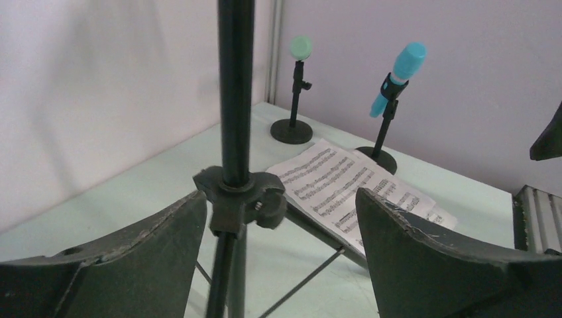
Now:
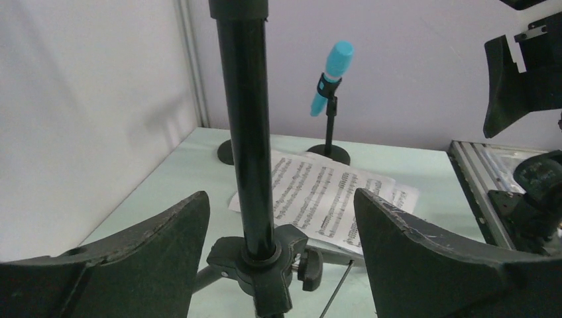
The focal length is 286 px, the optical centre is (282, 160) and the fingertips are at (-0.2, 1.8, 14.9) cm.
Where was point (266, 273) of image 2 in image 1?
[231, 198]
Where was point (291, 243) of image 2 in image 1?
[265, 186]
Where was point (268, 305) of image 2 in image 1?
[221, 221]
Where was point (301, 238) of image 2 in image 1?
[278, 187]
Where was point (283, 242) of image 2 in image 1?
[257, 182]
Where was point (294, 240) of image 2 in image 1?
[269, 185]
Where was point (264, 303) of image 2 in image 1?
[218, 216]
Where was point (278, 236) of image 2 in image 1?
[256, 177]
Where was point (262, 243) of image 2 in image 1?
[235, 175]
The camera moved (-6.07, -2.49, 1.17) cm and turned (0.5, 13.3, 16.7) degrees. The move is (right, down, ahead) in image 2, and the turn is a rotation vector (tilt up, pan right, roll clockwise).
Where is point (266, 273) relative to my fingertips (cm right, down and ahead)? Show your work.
Match in image 1: (231, 198)
Lens distortion: small
Corrected for the turn = (231, 198) rotated by (-0.5, -13.3, -16.7) degrees = (174, 227)
Shift in x = 174 - 266 = -92 px
Pixels from centre = 174 - 282 = -108 px
Depth = (focal length · move right - pixels from centre · move ahead) / shift = (286 · (-6.07) - (-108) · 1.17) / (-92) = (-1736.02 - (-126.36)) / (-92) = -1609.66 / (-92) = 17.5 cm
Right of the camera = (x - centre x) · depth / focal length = (266 - 282) · 17.5 / 286 = -1.0 cm
Down from the camera = (y - centre y) · depth / focal length = (273 - 160) · 17.5 / 286 = 6.9 cm
From the fingertips = (right, down, depth) - fingertips = (-1.0, 6.9, 17.5) - (-0.2, 1.8, 14.9) = (-0.8, 5.1, 2.6) cm
Would closing now pinch that exact spot? no
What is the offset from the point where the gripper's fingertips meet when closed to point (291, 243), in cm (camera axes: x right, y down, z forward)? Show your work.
Match in image 1: (265, 186)
Lens distortion: small
Corrected for the turn = (265, 186) rotated by (-0.5, -13.3, -16.7) degrees = (206, 203)
Shift in x = 206 - 291 = -85 px
Pixels from centre = 206 - 282 = -76 px
Depth = (focal length · move right - pixels from centre · move ahead) / shift = (286 · (-6.07) - (-76) · 1.17) / (-85) = (-1736.02 - (-88.92)) / (-85) = -1647.1 / (-85) = 19.4 cm
Right of the camera = (x - centre x) · depth / focal length = (291 - 282) · 19.4 / 286 = 0.6 cm
Down from the camera = (y - centre y) · depth / focal length = (243 - 160) · 19.4 / 286 = 5.6 cm
From the fingertips = (right, down, depth) - fingertips = (0.6, 5.6, 19.4) - (-0.2, 1.8, 14.9) = (0.8, 3.8, 4.5) cm
Would closing now pinch that exact spot? no
